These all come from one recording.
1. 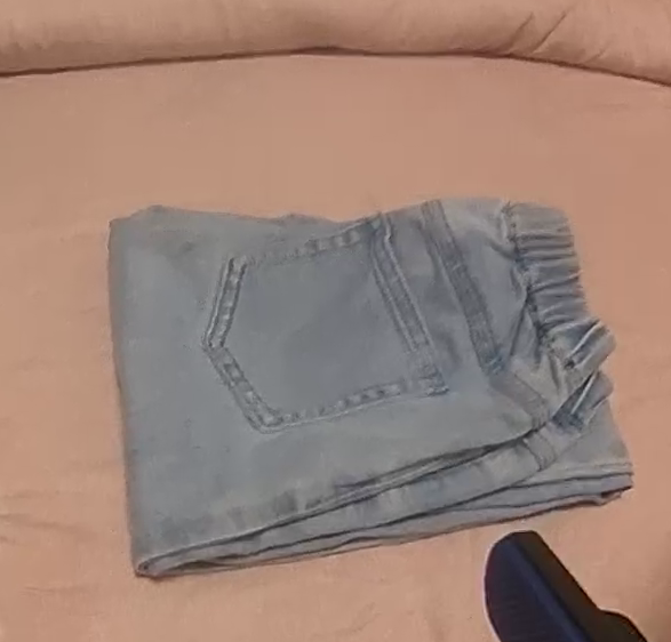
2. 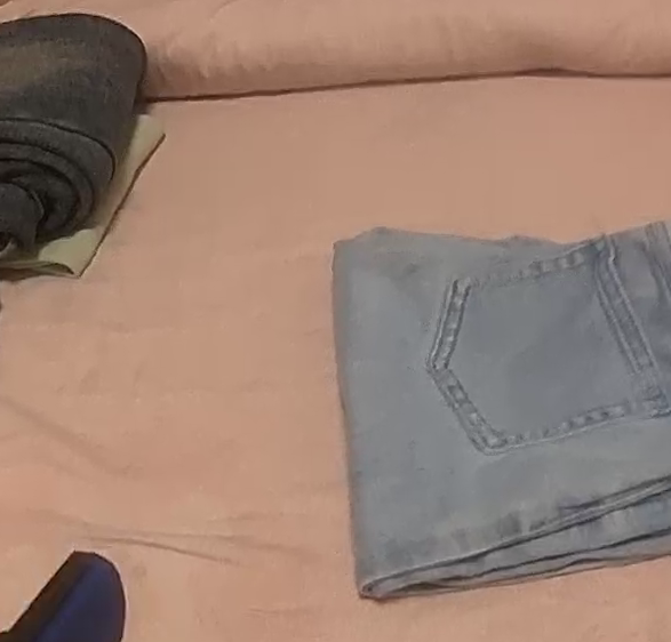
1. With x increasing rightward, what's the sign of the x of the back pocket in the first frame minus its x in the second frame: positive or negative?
negative
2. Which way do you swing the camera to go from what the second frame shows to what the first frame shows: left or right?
right
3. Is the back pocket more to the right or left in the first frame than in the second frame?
left
